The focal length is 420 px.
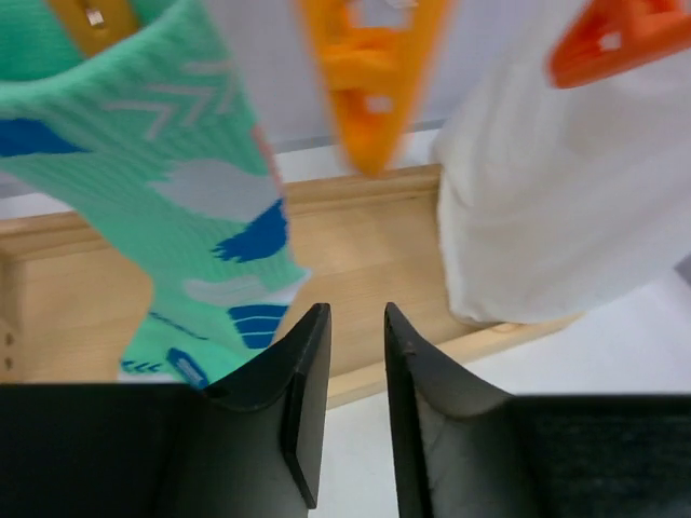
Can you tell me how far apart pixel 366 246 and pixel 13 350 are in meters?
0.35

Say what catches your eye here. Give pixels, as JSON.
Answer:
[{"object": "teal-green sock", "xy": [163, 162]}]

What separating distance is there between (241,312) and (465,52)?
20.38 inches

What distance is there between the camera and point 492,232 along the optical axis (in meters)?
0.49

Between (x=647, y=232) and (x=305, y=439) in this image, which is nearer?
(x=305, y=439)

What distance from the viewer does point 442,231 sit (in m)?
0.53

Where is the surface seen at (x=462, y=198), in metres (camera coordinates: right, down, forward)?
(0.142, -0.078, 0.535)

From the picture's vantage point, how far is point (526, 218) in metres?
0.44

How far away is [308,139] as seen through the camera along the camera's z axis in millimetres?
600

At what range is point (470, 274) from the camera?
1.628 feet

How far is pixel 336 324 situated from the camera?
439mm

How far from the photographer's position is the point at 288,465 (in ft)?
0.23

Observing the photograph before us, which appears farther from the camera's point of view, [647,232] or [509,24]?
[509,24]

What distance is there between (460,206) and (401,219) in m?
0.08

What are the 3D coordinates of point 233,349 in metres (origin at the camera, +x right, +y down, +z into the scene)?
(-0.083, 0.063, 0.297)

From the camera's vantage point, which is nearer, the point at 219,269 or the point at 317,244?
the point at 219,269

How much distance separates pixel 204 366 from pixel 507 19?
573 millimetres

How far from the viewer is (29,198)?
1.490ft
